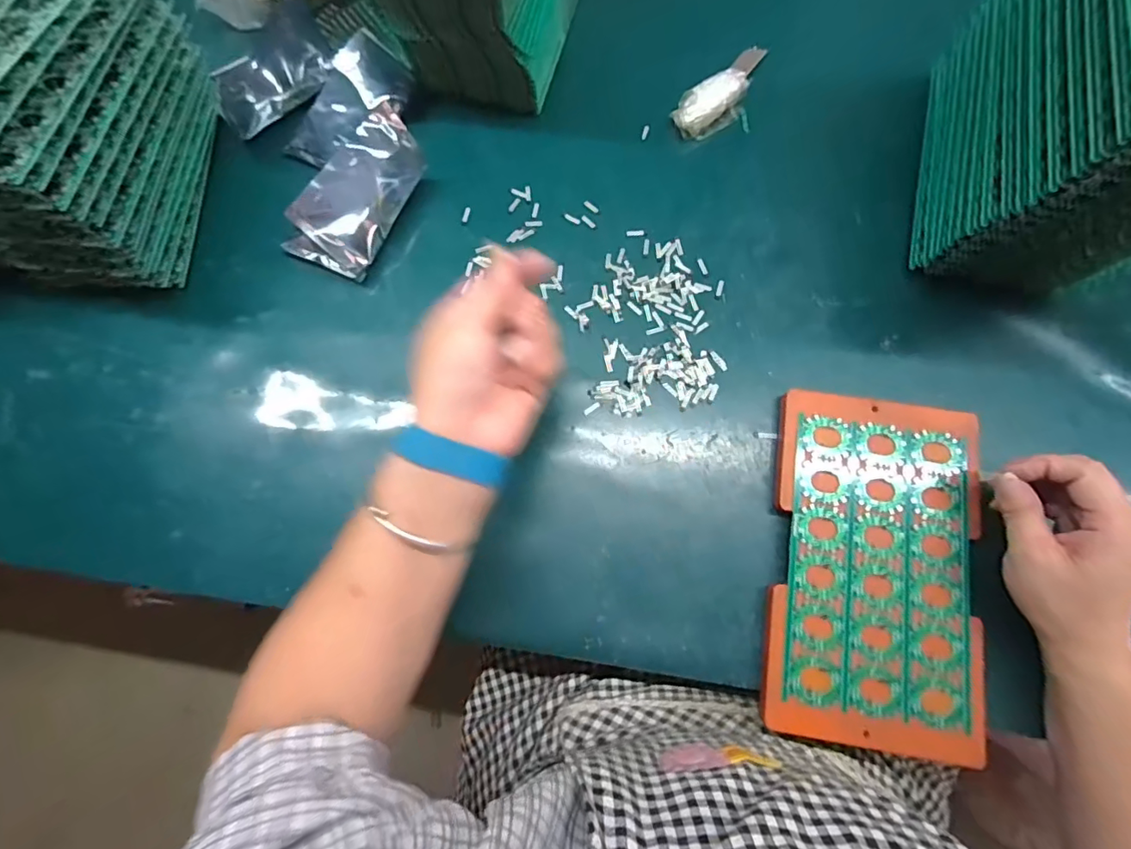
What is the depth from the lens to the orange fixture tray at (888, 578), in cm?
37.1
